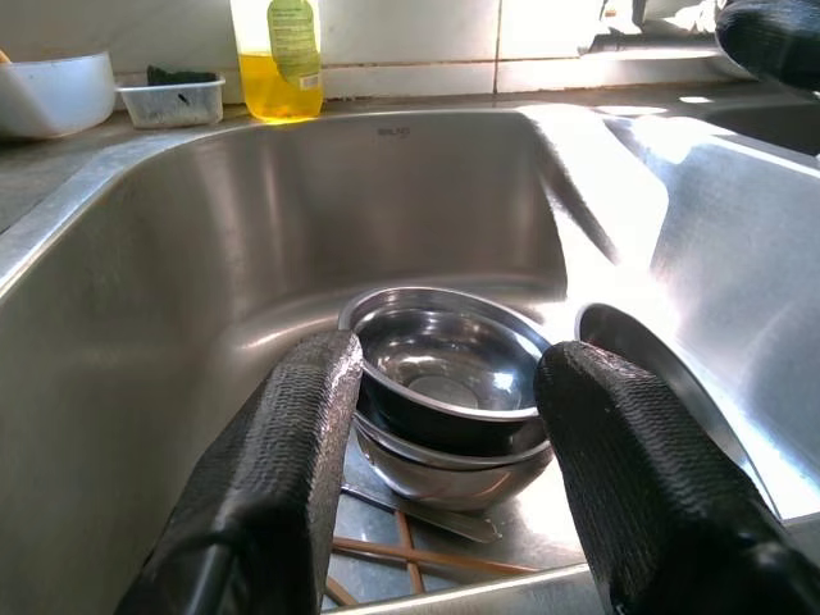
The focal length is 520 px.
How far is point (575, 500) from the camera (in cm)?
8.0
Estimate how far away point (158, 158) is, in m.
0.371
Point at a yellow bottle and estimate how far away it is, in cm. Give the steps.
Position in the image: (277, 31)
Endpoints: (240, 60), (319, 56)
Size in the image = √((319 − 240)² + (60 − 56)²) = 79 px
Actual size ≈ 6.7 cm
Depth = focal length × actual size ÷ size in the image = 520 × 6.7 ÷ 79 = 44.1 cm
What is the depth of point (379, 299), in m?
0.397
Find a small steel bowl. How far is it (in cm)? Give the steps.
Position in the image: (451, 490)
Endpoints: (373, 467), (530, 481)
Size in the image = √((530 − 373)² + (481 − 467)²) = 158 px
Actual size ≈ 9.9 cm
Depth = focal length × actual size ÷ size in the image = 520 × 9.9 ÷ 158 = 32.6 cm
